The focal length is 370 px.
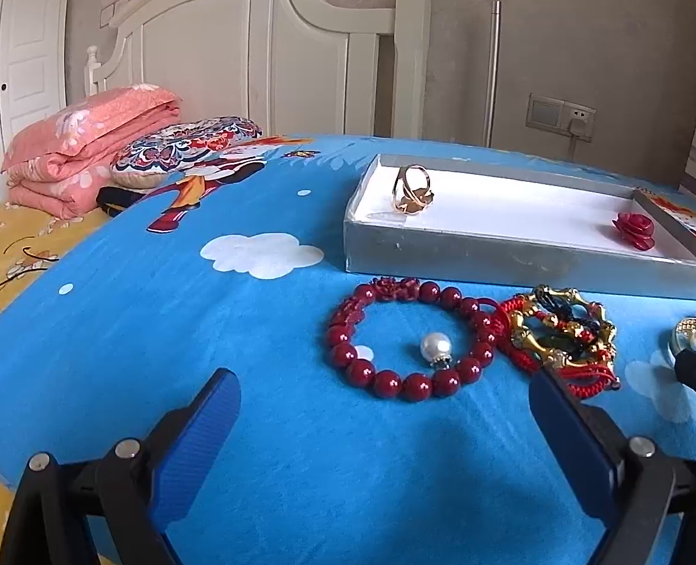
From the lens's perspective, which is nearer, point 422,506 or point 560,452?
point 560,452

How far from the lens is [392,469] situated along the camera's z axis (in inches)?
4.54

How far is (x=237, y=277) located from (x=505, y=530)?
194 mm

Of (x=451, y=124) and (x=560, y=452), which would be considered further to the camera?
(x=451, y=124)

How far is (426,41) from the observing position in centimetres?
73.2

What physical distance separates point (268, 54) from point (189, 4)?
1.375 feet

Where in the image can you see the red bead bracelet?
(410,338)

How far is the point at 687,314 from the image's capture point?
0.172 meters

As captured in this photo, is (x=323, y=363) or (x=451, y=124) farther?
(x=451, y=124)

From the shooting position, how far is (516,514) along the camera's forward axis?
0.095 metres

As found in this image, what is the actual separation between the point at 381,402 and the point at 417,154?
404 mm

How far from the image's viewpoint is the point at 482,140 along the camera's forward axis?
2.598ft

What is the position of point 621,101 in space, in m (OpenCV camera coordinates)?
(0.661, -0.447, 0.628)

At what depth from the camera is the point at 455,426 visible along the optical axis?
0.424ft

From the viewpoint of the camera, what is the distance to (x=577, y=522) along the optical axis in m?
0.086

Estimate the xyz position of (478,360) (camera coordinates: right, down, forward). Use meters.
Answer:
(0.056, 0.035, 0.149)

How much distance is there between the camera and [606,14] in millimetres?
530

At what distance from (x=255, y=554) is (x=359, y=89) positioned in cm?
95.7
